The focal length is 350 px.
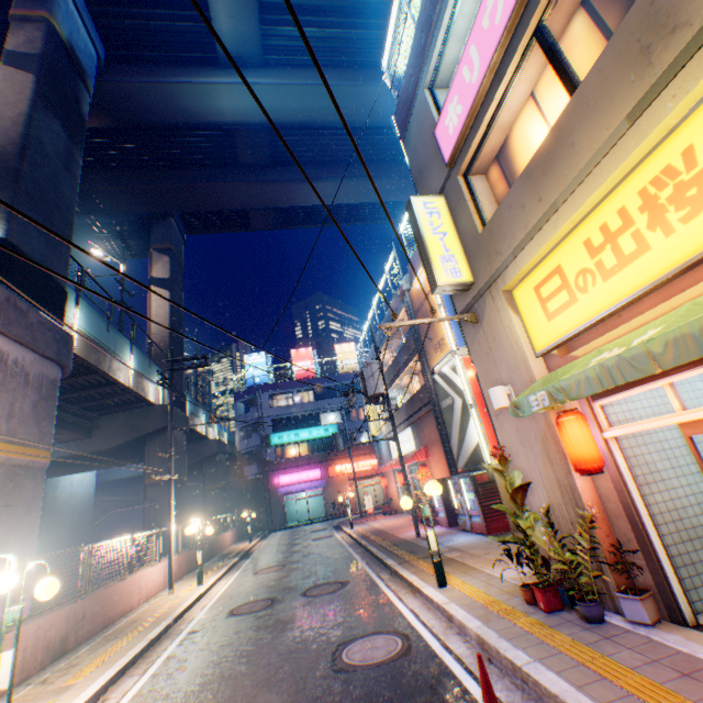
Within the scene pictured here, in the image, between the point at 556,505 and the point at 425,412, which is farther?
the point at 425,412

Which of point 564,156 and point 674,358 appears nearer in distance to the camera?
point 674,358

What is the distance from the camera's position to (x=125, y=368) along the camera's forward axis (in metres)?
18.2

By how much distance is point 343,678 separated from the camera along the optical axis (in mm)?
5266

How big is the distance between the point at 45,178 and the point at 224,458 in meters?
29.2

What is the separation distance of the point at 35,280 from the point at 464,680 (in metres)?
14.7

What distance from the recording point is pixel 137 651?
7520 millimetres

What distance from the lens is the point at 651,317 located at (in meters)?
4.40

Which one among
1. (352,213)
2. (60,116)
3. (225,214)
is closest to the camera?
(60,116)

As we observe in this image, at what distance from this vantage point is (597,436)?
17.8 ft

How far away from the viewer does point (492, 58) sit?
605 centimetres

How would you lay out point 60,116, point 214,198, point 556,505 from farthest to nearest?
1. point 214,198
2. point 60,116
3. point 556,505

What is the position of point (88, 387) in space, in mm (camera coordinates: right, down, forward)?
(-13285, 1803, 17750)

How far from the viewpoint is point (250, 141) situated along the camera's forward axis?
79.3 feet

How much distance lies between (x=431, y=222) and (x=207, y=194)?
23.5 m

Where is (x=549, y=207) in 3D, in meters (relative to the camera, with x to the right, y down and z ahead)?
(3.05, -2.22, 5.41)

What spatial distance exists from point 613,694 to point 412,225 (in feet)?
27.0

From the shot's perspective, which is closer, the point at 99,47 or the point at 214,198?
the point at 99,47

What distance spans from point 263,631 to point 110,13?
26746 millimetres

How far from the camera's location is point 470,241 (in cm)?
769

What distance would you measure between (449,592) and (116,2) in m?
27.5

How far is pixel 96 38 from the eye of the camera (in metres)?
17.6

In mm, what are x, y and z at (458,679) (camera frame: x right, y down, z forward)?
(1425, 4362, 4676)
